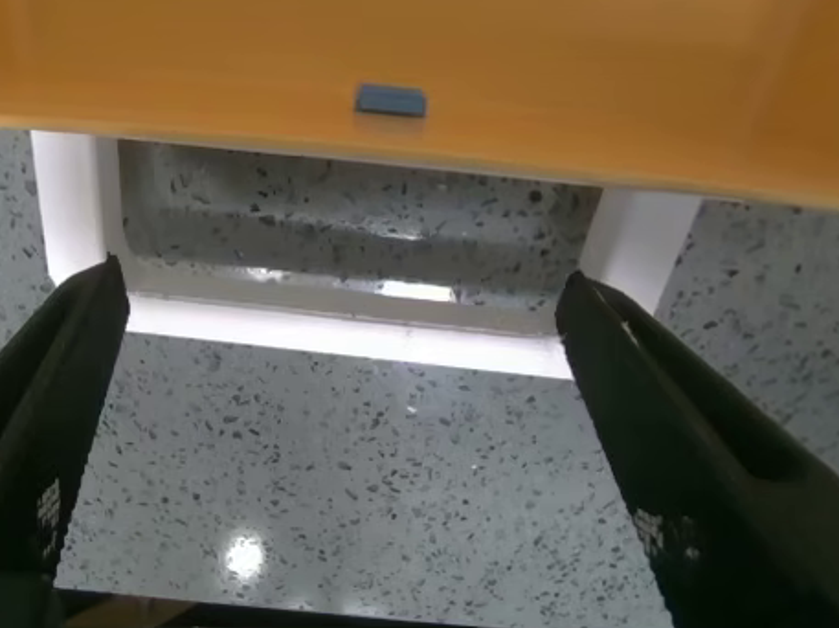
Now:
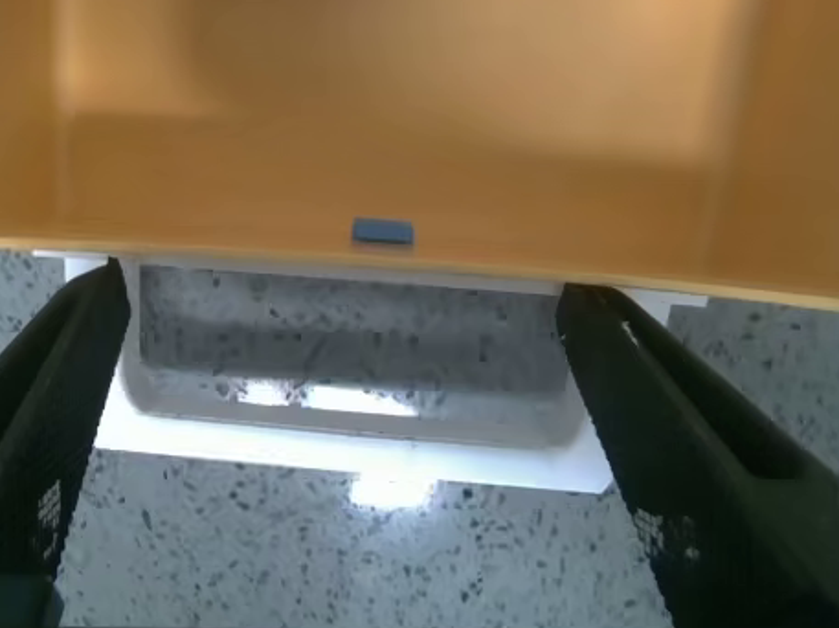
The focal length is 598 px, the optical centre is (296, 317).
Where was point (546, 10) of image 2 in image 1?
out of view
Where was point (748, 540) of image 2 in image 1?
on the gripper
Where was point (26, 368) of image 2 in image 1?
on the gripper
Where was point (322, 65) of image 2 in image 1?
out of view
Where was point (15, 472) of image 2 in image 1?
on the gripper
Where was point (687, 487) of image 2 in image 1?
on the gripper
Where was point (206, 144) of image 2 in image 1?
out of view
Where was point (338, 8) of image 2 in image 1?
out of view
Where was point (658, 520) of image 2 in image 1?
on the gripper
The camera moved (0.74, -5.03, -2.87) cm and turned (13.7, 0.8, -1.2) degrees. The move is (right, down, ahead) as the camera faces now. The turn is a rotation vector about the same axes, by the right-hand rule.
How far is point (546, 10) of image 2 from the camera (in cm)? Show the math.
In image 1: out of view, so can't triangulate
Depth by eye ≈ 16.5 cm
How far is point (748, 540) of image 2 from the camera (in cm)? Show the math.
In image 1: it moves with the camera, so can't triangulate
Depth by eye ≈ 7.0 cm
